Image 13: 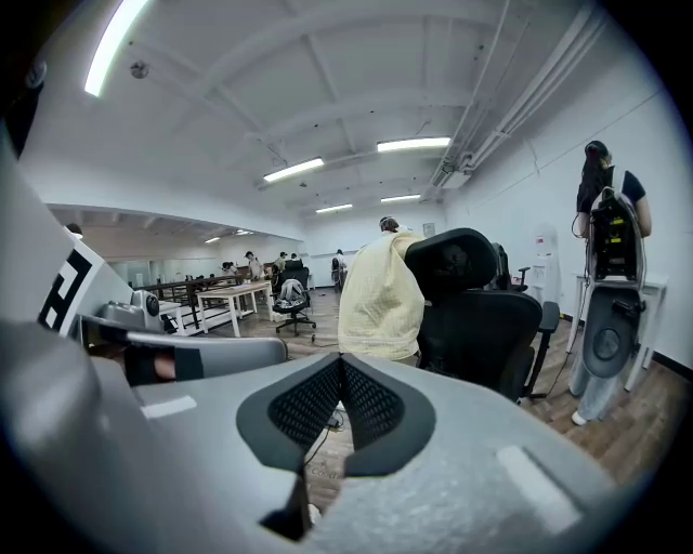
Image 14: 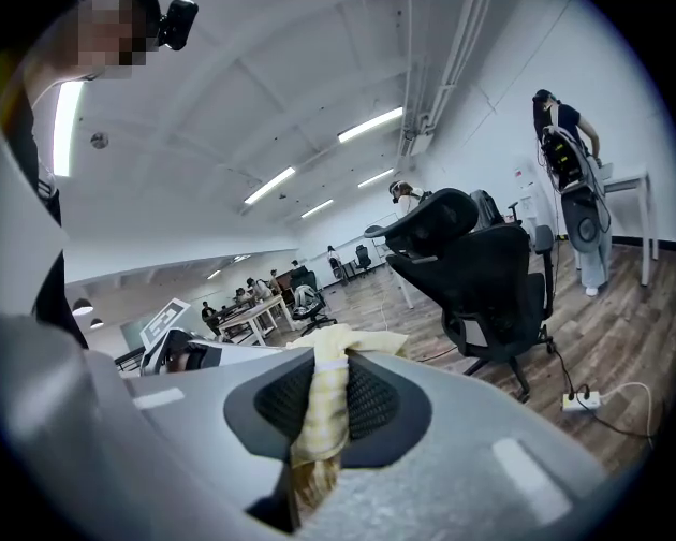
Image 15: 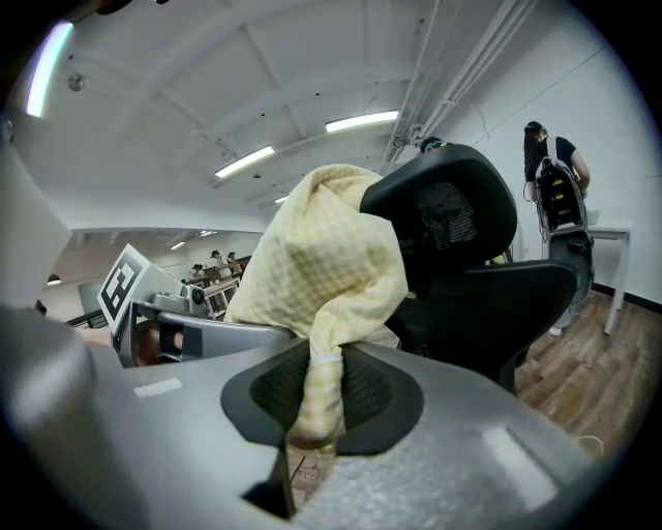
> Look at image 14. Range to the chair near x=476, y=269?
39 cm
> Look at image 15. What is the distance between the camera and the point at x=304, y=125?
263 cm
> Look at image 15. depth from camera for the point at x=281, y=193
527 cm
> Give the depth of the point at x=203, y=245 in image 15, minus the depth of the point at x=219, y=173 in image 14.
231 cm
